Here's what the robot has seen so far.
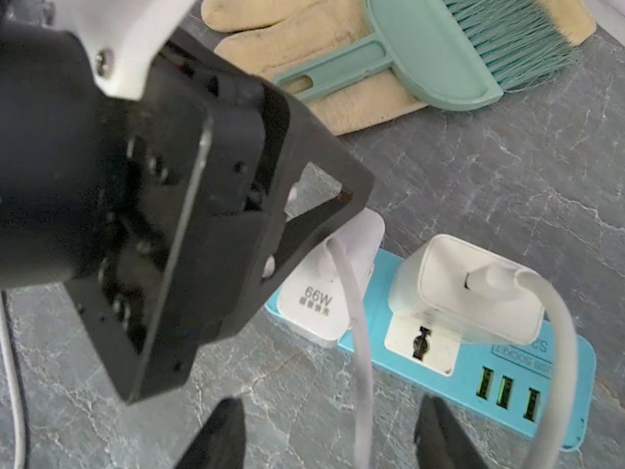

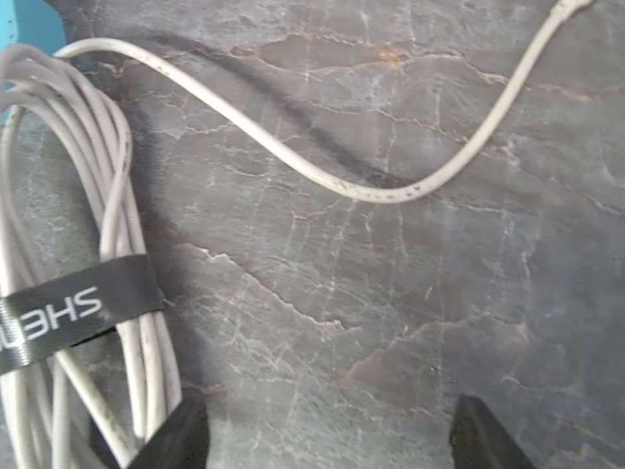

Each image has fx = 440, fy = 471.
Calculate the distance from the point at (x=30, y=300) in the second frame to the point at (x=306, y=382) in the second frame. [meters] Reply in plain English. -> The direct distance between the point at (x=30, y=300) in the second frame and the point at (x=306, y=382) in the second frame works out to 0.090 meters.
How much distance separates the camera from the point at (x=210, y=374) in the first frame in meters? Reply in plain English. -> The estimated depth of the point at (x=210, y=374) in the first frame from the camera is 0.240 meters.
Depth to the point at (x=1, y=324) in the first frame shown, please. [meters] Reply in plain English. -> The point at (x=1, y=324) in the first frame shown sits 0.248 meters from the camera.
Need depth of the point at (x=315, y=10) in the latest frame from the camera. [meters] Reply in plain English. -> The point at (x=315, y=10) in the latest frame lies at roughly 0.182 meters from the camera.
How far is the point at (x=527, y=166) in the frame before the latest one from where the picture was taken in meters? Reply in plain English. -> Seen from the camera, the point at (x=527, y=166) in the frame before the latest one lies at a depth of 0.262 meters.
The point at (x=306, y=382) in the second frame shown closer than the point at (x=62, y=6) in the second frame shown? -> yep
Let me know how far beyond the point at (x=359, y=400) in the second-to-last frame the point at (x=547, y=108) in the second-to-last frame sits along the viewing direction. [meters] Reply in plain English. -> Along the viewing axis, the point at (x=547, y=108) in the second-to-last frame lies beyond the point at (x=359, y=400) in the second-to-last frame by 0.070 meters.
